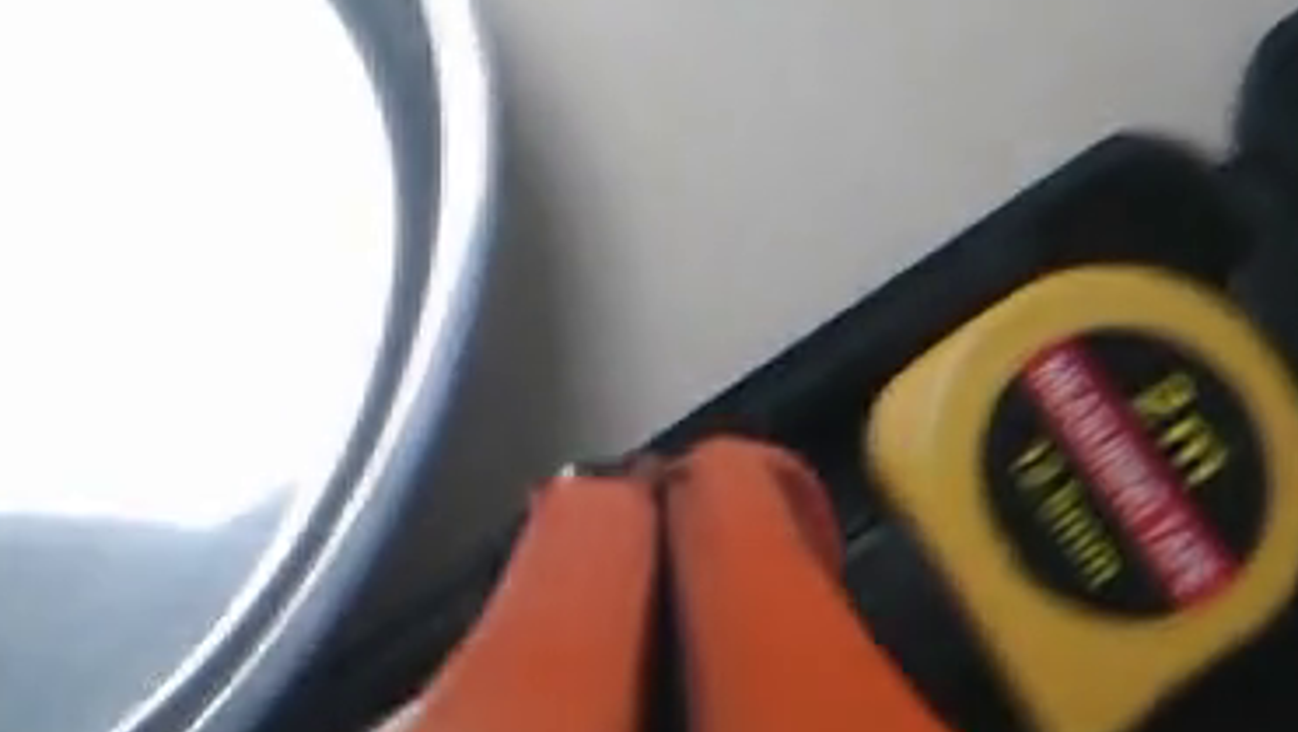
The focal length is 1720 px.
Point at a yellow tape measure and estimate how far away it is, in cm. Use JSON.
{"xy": [1117, 478], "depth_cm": 24.7}
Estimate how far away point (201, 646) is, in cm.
27.6
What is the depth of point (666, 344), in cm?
29.5
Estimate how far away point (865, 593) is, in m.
0.249
